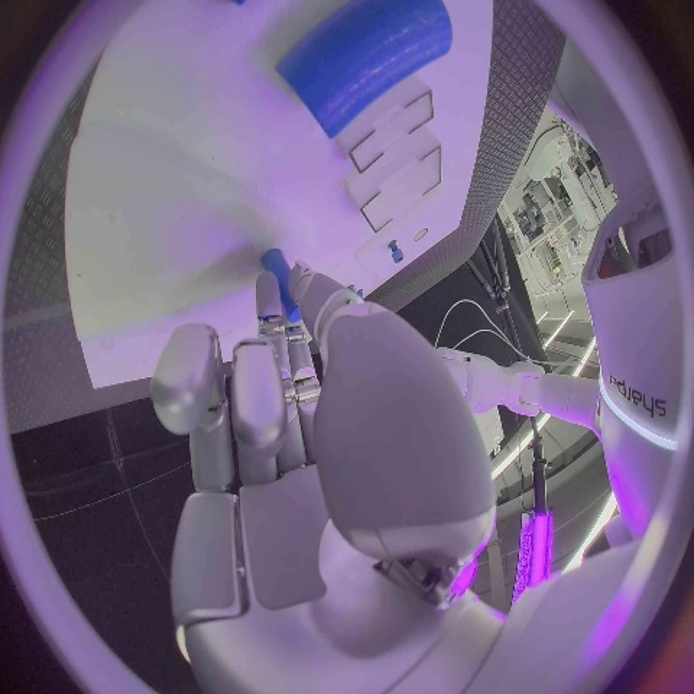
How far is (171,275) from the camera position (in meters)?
0.095

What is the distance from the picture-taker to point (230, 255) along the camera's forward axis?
0.385ft

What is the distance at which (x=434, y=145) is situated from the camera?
9.3cm

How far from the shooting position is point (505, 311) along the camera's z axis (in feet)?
1.884

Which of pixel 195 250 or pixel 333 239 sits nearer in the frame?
pixel 195 250

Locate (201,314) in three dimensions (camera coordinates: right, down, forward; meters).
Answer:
(-0.123, -0.022, 0.146)

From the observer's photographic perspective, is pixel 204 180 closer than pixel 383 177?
Yes

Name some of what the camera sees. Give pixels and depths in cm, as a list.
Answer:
- small blue pin (282,278): 12.7 cm

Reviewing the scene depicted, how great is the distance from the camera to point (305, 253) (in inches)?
6.42

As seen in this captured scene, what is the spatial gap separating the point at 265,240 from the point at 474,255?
2.629 feet

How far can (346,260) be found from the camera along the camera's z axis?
0.208 m

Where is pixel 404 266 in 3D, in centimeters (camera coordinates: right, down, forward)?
(11.1, -11.1, 31.9)

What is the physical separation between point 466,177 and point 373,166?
152mm

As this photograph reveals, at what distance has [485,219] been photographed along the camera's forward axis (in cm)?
29.9

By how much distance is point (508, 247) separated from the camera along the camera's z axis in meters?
1.009

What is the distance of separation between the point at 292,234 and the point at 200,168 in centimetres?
8.0

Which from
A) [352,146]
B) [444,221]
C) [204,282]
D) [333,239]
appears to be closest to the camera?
[352,146]

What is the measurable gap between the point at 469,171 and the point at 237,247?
0.779 ft
